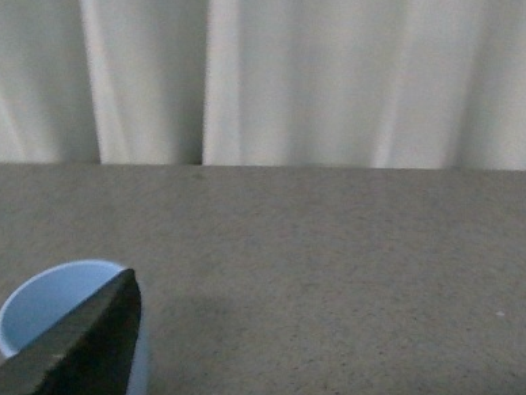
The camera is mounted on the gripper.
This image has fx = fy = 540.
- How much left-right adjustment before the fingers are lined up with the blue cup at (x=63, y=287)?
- 0.166 meters left, more or less.
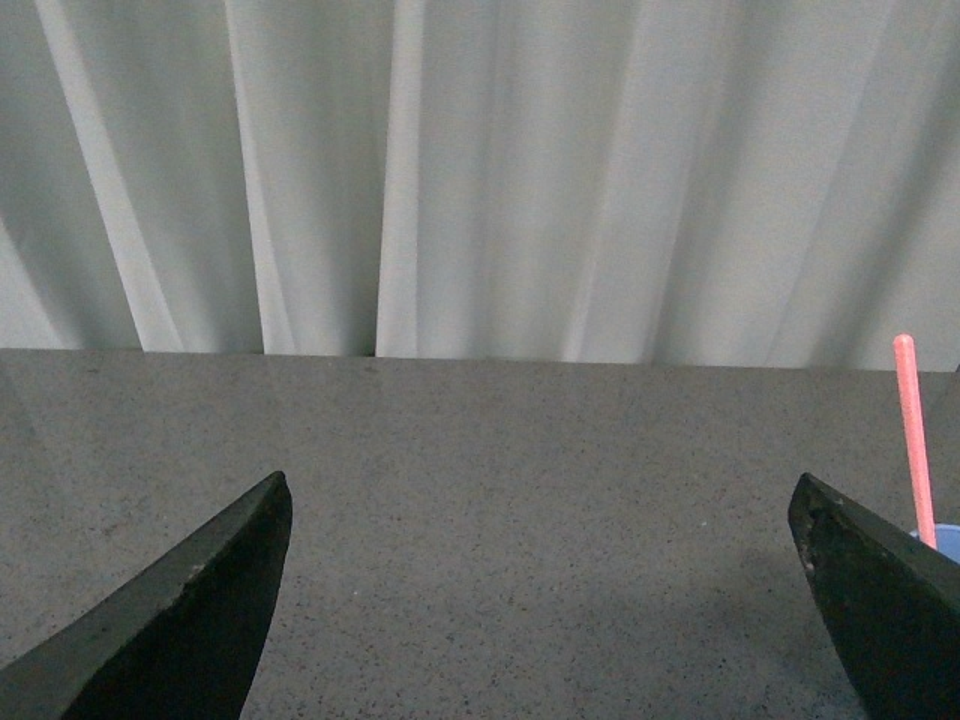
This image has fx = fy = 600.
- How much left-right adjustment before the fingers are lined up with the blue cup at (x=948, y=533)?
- 0.251 meters right, more or less.
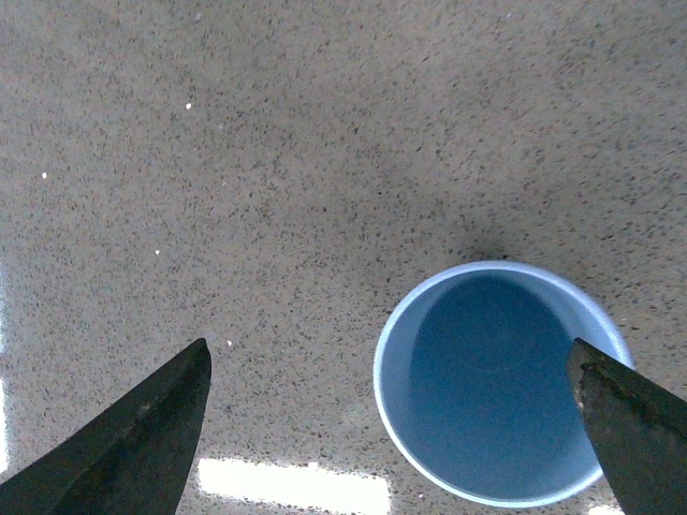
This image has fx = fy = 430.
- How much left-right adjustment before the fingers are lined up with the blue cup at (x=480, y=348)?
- 0.066 meters right, more or less.
